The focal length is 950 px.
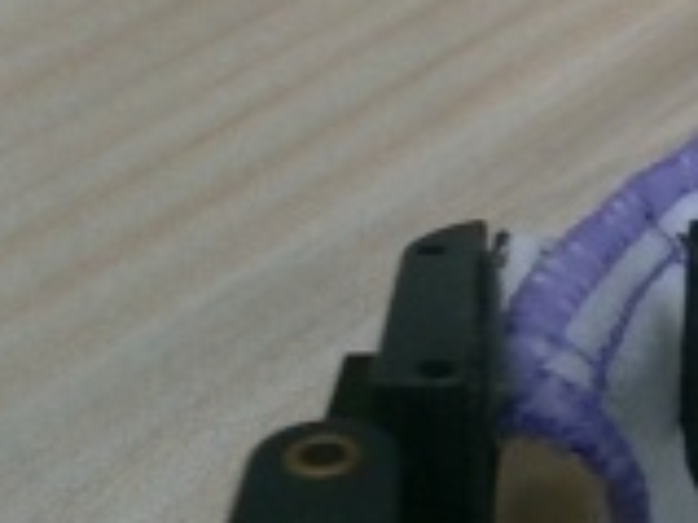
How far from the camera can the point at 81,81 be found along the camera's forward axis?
0.442ft

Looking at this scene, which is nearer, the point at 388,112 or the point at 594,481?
the point at 594,481

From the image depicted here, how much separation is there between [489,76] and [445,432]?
0.255ft

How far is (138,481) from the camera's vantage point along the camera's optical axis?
11.3 centimetres

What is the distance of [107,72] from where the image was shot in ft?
0.445

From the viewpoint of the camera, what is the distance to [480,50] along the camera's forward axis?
0.139 m

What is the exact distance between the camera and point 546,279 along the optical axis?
0.326ft

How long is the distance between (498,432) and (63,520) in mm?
53

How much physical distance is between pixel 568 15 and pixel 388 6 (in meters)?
0.028

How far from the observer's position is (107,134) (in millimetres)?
132

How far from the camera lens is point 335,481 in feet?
0.220

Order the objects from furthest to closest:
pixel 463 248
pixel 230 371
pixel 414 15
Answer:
1. pixel 414 15
2. pixel 230 371
3. pixel 463 248

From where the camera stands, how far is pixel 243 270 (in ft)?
0.408

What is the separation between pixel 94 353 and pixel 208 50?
0.150 ft

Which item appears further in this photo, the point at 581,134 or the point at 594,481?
the point at 581,134

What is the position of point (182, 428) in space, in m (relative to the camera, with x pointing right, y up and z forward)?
(-0.019, -0.019, 0.116)

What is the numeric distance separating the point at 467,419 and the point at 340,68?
0.077 m

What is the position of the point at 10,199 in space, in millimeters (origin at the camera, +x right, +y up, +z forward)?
(-41, 8, 127)

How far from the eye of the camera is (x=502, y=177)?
13.1cm

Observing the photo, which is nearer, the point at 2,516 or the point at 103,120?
the point at 2,516

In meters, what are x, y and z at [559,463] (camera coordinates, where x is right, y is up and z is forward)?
(0.022, -0.021, 0.097)

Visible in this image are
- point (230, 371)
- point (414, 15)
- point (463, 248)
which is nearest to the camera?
point (463, 248)
